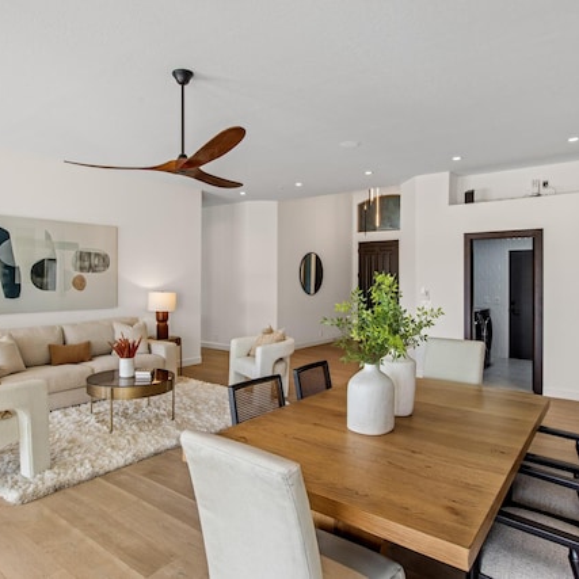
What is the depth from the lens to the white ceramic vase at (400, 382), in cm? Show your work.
Edge pixels: (398, 357), (402, 417)
Physical span across the view ~ 28.2 cm
Span in pixels = sqrt((402 - 398)**2 + (417 - 357)**2) = 60 px
Focal length ~ 430 px
Depth = focal length * physical span / span in pixels = 430 * 28.2 / 60 = 202.1 cm
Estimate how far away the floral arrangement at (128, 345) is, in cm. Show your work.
Edge pixels: (112, 344), (140, 344)
Physical span across the view ~ 26.7 cm
Span in pixels = 140 - 112 = 28 px
Depth = focal length * physical span / span in pixels = 430 * 26.7 / 28 = 410.0 cm
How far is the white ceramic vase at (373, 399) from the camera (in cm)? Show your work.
Edge pixels: (369, 363), (369, 436)
Physical span across the view ~ 30.0 cm
Span in pixels = 436 - 363 = 73 px
Depth = focal length * physical span / span in pixels = 430 * 30.0 / 73 = 176.7 cm
